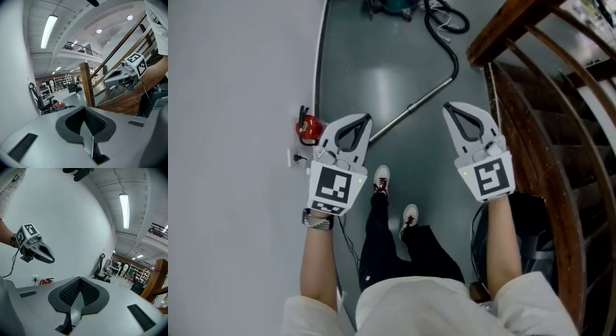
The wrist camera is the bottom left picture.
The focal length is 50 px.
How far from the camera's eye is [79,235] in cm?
83.9

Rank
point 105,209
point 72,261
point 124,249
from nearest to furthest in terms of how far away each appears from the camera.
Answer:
1. point 72,261
2. point 105,209
3. point 124,249

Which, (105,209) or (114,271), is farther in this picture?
(114,271)

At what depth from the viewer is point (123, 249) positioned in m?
4.398

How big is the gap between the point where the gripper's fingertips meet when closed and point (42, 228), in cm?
63.6

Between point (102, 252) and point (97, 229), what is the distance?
95.5cm

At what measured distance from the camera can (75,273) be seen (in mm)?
1111

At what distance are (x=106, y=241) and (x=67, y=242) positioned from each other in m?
1.537

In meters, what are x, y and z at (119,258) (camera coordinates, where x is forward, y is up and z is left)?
(5.365, -0.766, -4.358)

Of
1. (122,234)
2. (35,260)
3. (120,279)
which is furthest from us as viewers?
(120,279)

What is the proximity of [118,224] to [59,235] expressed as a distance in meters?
2.538

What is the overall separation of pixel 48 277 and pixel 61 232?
2.446ft

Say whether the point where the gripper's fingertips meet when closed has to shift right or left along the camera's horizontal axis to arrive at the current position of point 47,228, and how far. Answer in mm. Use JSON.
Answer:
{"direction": "left", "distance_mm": 406}

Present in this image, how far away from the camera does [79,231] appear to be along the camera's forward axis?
2.629 feet

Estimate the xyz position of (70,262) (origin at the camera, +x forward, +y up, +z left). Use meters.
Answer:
(0.888, -0.193, 0.246)

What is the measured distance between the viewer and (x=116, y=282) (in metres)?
3.016

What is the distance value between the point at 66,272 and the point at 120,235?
3096 mm

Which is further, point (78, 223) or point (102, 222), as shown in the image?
point (102, 222)

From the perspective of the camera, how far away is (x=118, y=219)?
63.31 inches

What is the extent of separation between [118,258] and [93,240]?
593.5 centimetres

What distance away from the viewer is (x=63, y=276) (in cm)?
87.4

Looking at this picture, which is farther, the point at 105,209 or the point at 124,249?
the point at 124,249

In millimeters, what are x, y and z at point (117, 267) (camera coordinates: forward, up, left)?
(4668, -1574, -3570)

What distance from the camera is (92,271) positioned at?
5.887ft

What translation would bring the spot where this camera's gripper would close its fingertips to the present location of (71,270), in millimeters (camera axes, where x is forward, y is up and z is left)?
(864, -340, 253)

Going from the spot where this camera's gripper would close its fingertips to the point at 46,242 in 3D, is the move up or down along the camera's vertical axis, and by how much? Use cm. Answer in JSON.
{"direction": "up", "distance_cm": 17.8}

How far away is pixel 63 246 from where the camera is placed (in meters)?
0.697
